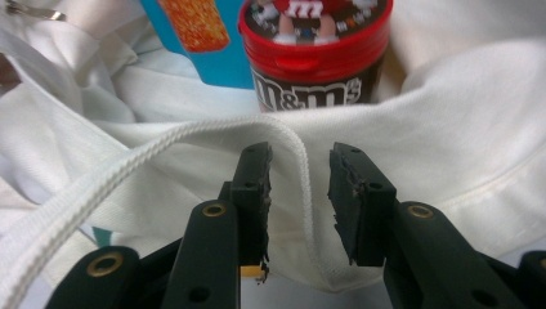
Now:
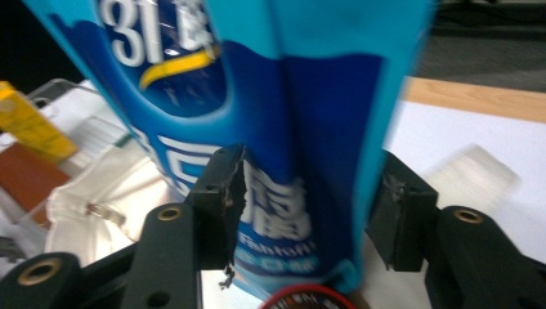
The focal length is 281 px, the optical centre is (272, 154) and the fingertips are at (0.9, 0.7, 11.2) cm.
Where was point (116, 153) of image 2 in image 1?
out of view
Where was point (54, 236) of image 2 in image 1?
out of view
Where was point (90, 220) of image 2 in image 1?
[17, 20]
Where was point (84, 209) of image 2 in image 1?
[4, 3]
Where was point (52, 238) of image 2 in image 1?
out of view
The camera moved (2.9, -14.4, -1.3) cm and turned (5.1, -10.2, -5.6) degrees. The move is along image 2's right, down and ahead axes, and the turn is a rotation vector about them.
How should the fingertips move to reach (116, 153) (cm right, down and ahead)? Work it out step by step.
In image 1: out of view, so can't triangulate
Depth by eye ≈ 22.2 cm
Right of the camera = (x - centre x) · depth / focal length = (116 - 272) · 22.2 / 281 = -12.3 cm
Down from the camera = (y - centre y) · depth / focal length = (153 - 154) · 22.2 / 281 = -0.1 cm
Offset = (right, down, depth) - fingertips = (-12.3, -0.1, 22.2) - (0.9, 0.7, 11.2) = (-13.2, -0.8, 11.0) cm
Would the fingertips close on that exact spot? no
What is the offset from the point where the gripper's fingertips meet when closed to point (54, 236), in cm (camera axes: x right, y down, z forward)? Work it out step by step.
In image 1: out of view, so can't triangulate
Depth by eye ≈ 20.3 cm
Right of the camera ≈ -15.9 cm
Down from the camera ≈ 6.0 cm
Offset = (right, down, depth) - fingertips = (-15.9, 6.0, 20.3) - (0.9, 0.7, 11.2) = (-16.8, 5.3, 9.1) cm
Would the fingertips close on that exact spot? no
